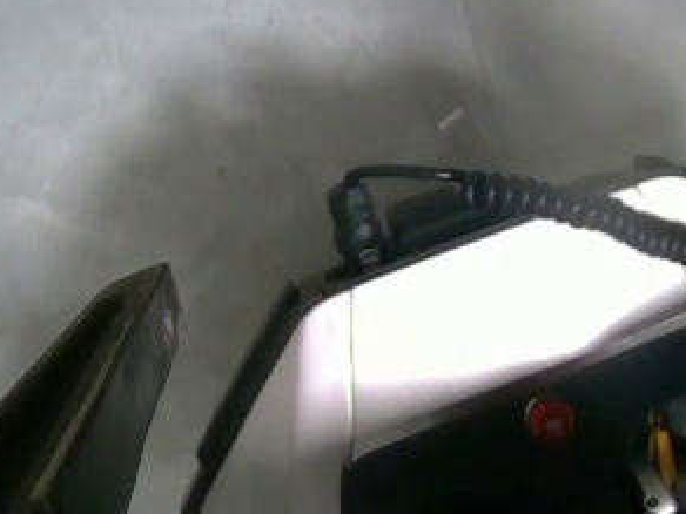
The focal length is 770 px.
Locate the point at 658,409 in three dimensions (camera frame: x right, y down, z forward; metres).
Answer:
(0.196, 0.095, 0.458)

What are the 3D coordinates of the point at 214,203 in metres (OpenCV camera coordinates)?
(-0.103, -0.043, 0.644)

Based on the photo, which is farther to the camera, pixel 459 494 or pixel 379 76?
pixel 379 76

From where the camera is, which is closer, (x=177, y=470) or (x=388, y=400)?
(x=388, y=400)

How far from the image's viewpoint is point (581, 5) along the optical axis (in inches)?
25.63

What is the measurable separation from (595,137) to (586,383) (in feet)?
0.971

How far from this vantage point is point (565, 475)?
17.91 inches

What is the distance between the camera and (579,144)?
67.1 centimetres

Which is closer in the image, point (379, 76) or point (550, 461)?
point (550, 461)

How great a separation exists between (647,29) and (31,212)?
0.530 meters

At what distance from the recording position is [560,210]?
0.419 meters

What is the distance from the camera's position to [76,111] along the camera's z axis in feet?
2.032

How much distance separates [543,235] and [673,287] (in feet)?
0.301

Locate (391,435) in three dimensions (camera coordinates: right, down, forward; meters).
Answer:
(0.028, 0.103, 0.438)

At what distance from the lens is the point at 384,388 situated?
0.433 meters

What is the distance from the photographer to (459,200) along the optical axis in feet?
1.429

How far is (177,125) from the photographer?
63.0cm

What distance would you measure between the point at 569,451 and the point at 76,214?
16.49 inches

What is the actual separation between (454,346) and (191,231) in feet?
0.950

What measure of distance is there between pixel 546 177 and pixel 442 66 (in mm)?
131

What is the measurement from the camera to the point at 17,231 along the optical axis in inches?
24.77
